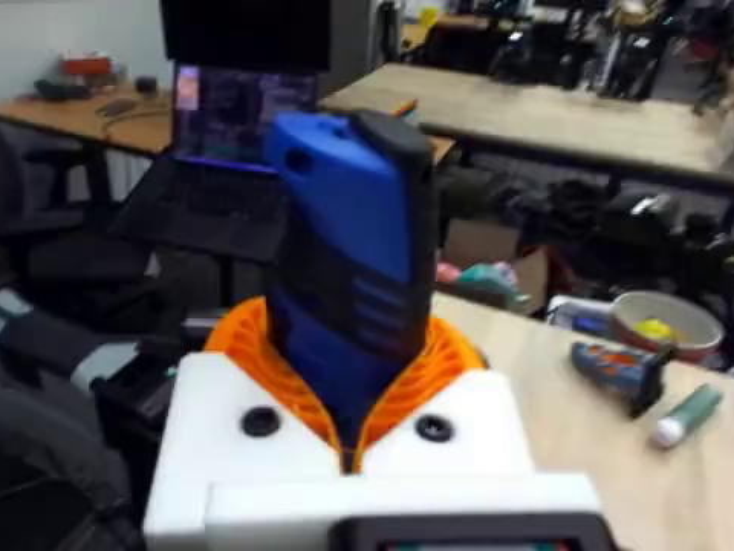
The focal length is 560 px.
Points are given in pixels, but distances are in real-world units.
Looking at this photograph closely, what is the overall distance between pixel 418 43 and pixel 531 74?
109.4 cm

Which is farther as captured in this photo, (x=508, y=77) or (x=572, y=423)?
(x=508, y=77)

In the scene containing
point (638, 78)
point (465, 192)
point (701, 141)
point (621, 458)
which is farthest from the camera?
point (465, 192)

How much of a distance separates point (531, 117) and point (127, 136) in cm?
140.9

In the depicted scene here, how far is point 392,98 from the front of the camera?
218.0cm

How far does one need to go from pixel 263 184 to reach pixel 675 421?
2.554 feet

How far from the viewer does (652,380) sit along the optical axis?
71.4cm

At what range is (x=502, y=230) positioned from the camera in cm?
119.7

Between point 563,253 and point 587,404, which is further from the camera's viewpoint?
point 563,253

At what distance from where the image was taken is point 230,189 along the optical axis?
1.08 meters

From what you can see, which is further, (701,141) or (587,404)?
(701,141)

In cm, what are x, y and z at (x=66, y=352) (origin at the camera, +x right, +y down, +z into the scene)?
(-23.0, 5.9, 41.7)

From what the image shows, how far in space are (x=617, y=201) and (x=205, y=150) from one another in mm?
1997

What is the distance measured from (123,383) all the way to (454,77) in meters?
2.46

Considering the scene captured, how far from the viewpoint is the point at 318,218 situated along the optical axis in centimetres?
15.0

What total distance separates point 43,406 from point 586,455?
567 mm

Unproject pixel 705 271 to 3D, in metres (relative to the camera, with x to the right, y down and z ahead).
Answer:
(1.349, -0.016, 2.318)

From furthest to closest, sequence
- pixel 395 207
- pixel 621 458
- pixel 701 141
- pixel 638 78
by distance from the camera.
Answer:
pixel 638 78 > pixel 701 141 > pixel 621 458 > pixel 395 207

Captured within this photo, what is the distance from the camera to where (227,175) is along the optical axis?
1100 mm

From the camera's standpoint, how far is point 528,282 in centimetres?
107.8

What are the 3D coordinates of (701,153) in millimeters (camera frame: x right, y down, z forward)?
(1074, -393, 1864)

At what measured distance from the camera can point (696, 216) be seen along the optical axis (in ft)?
8.15

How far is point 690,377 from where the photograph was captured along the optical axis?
2.604 ft
